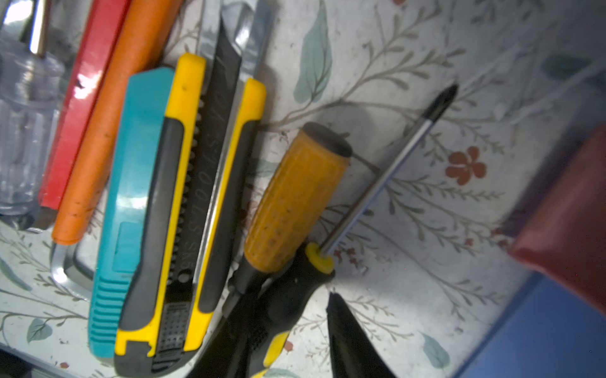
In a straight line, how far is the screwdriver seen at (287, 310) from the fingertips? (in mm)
5
